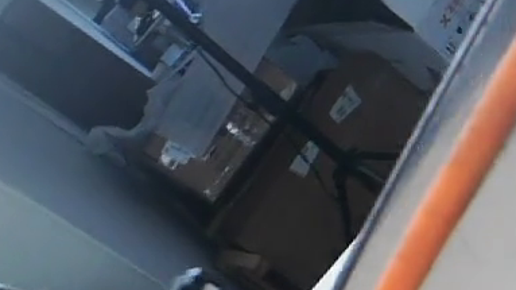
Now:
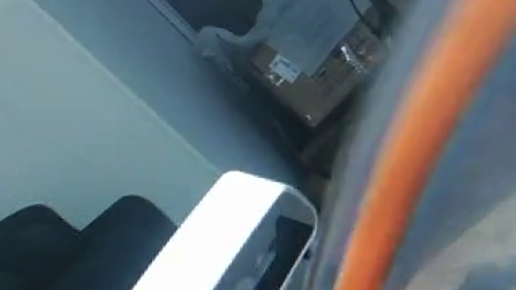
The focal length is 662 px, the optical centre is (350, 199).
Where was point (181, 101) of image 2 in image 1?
[77, 199]
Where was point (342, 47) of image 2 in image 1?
[228, 125]
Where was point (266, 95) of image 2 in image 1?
[162, 179]
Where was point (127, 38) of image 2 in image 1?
[16, 148]
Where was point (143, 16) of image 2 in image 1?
[32, 127]
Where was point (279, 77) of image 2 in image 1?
[173, 161]
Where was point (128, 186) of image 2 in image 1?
[34, 286]
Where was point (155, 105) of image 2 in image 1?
[50, 205]
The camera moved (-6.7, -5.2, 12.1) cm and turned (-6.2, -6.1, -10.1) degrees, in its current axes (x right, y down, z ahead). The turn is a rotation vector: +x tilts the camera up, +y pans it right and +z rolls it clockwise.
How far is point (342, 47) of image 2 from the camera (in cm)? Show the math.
Match in image 1: (228, 125)
Lens distortion: small
With the camera's turn undone = (228, 125) rotated by (6.2, 6.1, 10.1) degrees = (319, 39)
Disparity in x = 319 - 342 = -23 px
Pixels from centre = 319 - 350 = -31 px
Depth = (focal length * move right - pixels from centre * move ahead) / disparity = (662 * (-6.7) - (-31) * 12.1) / (-23) = (-4435.4 - (-375.1)) / (-23) = -4060.3 / (-23) = 176.5 cm
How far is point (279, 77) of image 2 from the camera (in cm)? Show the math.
Match in image 1: (173, 161)
Lens distortion: small
With the camera's turn undone = (173, 161) rotated by (6.2, 6.1, 10.1) degrees = (260, 66)
Disparity in x = 260 - 279 = -19 px
Pixels from centre = 260 - 350 = -90 px
Depth = (focal length * move right - pixels from centre * move ahead) / disparity = (662 * (-6.7) - (-90) * 12.1) / (-19) = (-4435.4 - (-1089)) / (-19) = -3346.4 / (-19) = 176.1 cm
